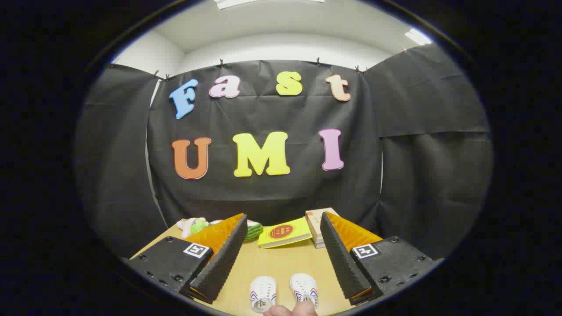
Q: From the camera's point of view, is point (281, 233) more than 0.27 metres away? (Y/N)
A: Y
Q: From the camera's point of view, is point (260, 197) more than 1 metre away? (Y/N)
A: N
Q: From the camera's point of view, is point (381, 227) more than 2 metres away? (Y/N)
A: N
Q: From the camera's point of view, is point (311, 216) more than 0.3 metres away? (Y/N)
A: Y
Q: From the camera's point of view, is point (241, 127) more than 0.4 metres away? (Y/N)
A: Y
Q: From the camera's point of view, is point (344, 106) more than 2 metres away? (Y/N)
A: N
